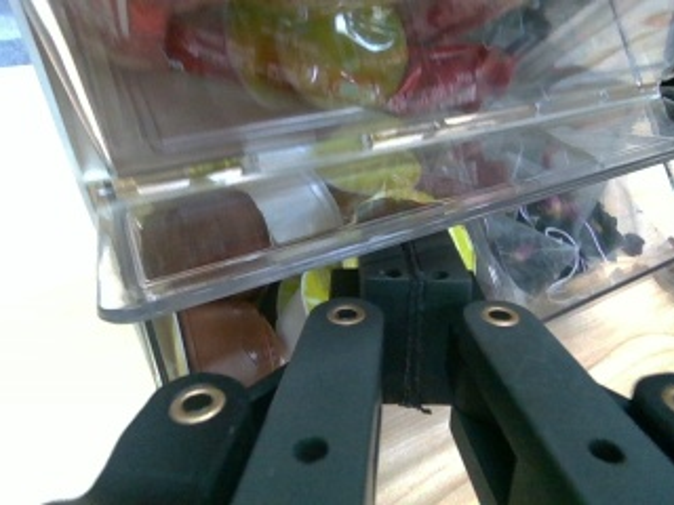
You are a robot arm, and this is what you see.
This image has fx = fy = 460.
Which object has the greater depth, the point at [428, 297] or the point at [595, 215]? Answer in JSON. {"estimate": "point at [595, 215]"}
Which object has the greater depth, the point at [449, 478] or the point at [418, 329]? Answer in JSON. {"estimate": "point at [449, 478]"}
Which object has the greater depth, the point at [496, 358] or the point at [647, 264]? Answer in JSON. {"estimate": "point at [647, 264]"}
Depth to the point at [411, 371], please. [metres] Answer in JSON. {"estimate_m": 0.089}
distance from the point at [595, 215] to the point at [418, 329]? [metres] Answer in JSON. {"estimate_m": 0.202}
